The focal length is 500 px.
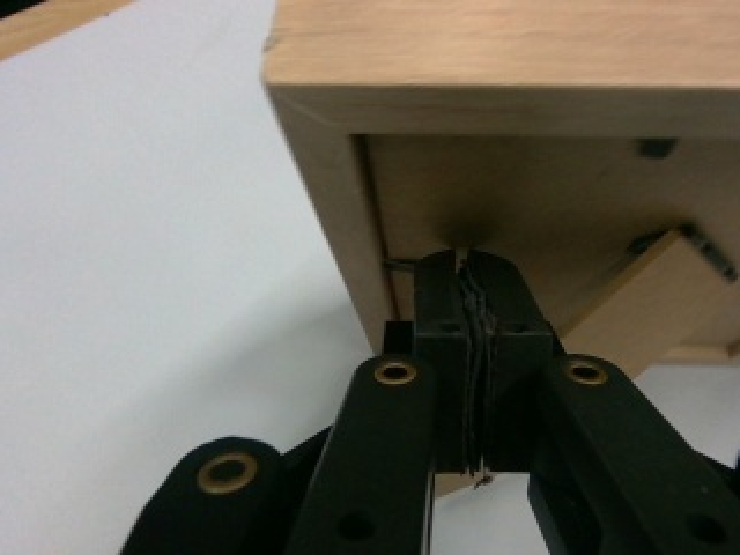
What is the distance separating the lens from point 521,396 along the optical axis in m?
0.069

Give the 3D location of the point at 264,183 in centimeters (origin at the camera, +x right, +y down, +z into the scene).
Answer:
(-4.5, -4.0, 22.0)

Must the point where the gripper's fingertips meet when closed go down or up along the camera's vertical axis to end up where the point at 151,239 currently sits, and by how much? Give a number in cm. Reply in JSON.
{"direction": "up", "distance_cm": 2.3}

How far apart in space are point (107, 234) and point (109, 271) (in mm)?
20

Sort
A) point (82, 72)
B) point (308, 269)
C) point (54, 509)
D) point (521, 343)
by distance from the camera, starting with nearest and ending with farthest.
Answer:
point (521, 343)
point (54, 509)
point (308, 269)
point (82, 72)

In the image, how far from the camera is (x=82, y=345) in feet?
0.602

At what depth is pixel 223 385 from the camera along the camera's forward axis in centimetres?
16.9

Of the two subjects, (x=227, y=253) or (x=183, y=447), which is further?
(x=227, y=253)

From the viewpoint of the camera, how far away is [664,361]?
0.154 m

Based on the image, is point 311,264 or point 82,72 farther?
point 82,72

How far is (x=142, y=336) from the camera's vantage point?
18.3cm

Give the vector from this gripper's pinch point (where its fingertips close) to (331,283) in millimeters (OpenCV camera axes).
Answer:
(-33, -5, 75)

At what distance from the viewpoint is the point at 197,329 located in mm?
182

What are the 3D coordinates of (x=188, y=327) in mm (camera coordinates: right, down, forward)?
(-63, 17, 183)

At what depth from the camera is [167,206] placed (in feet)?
0.716

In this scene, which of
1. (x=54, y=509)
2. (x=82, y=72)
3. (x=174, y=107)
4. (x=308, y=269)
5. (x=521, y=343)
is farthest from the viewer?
(x=82, y=72)

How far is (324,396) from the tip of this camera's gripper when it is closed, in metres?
0.068

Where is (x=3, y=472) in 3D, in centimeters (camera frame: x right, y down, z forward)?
(-11.0, 5.9, 16.1)

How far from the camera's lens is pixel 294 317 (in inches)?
7.11

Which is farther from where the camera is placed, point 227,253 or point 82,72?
point 82,72

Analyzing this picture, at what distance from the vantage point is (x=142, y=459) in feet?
0.518

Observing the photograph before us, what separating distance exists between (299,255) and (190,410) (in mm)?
67

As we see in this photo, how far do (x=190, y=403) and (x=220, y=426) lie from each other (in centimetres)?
1.4

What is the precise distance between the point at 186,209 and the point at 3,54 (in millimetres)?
230

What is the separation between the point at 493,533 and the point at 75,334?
0.155 meters

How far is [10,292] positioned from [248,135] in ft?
0.373

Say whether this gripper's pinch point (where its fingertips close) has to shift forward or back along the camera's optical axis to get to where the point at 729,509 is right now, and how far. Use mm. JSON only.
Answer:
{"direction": "back", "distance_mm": 71}
